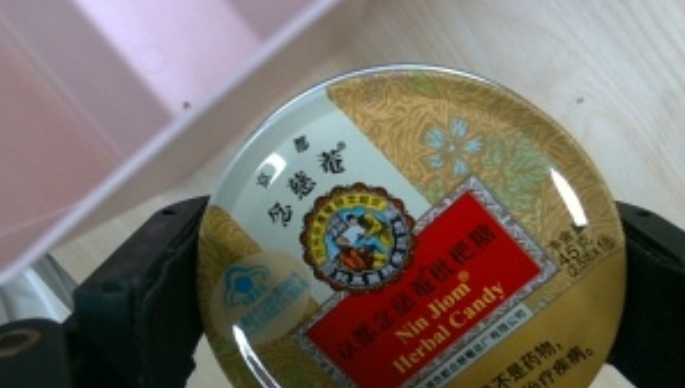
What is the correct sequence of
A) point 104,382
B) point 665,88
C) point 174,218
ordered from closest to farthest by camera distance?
1. point 104,382
2. point 174,218
3. point 665,88

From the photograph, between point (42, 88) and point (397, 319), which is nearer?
point (397, 319)

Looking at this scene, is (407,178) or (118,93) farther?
(118,93)

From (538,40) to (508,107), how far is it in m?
0.191

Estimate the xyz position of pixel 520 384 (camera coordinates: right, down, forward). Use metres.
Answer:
(0.027, 0.028, 0.074)

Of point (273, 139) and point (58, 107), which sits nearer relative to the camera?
point (273, 139)

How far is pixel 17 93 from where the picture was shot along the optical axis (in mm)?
244

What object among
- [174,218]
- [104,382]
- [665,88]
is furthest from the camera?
[665,88]

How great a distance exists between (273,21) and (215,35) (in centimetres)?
2.8

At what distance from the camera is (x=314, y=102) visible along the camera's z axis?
0.071 m

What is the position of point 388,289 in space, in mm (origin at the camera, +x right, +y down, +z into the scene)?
(7, 14, 73)

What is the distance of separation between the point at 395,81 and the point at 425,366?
0.042 m

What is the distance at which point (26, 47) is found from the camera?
240 mm

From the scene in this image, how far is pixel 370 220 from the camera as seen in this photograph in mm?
72

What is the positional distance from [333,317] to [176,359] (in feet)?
0.081

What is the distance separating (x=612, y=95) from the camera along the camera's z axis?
0.783 feet

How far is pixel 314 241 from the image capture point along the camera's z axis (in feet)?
0.241

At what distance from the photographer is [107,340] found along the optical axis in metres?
0.066

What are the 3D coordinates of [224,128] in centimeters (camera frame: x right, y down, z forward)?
(-5.2, -2.9, 22.2)

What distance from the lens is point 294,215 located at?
2.89 inches

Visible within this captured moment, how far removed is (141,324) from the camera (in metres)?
0.066
